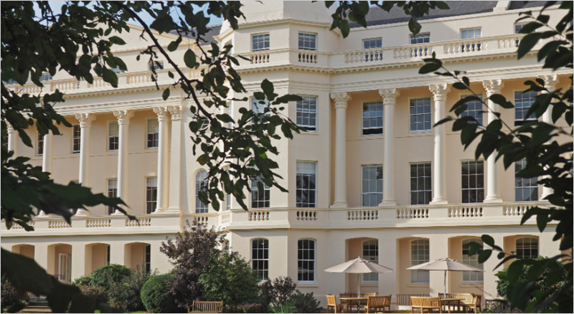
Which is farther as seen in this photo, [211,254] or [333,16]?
[211,254]

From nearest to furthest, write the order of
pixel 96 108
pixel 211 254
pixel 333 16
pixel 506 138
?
1. pixel 506 138
2. pixel 333 16
3. pixel 211 254
4. pixel 96 108

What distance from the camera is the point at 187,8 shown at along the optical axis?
5895 mm

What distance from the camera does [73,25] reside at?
609 cm

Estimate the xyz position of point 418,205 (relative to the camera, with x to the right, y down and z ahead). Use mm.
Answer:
(6366, 2342, 33531)

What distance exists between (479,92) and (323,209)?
961 cm

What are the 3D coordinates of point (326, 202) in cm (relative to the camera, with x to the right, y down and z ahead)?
(199, 228, 3472)

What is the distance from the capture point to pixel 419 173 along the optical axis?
3516 centimetres

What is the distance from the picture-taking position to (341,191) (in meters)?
34.8

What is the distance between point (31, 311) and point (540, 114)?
1296 inches

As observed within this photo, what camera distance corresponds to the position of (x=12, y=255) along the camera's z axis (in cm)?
255

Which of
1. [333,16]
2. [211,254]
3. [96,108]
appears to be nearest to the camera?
[333,16]

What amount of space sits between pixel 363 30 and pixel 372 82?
15.5ft

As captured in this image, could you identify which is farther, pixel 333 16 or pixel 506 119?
pixel 506 119

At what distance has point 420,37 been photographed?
1479 inches

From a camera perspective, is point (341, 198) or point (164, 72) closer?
point (341, 198)

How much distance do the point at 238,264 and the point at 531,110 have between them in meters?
27.9

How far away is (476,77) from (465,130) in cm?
3112

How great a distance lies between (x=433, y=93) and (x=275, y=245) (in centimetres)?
1087

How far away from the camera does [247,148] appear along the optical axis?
5.71 m

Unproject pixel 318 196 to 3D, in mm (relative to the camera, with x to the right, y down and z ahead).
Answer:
(1594, 1988, 34625)

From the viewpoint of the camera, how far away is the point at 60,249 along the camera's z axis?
42.5 m

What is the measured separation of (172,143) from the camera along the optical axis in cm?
3900
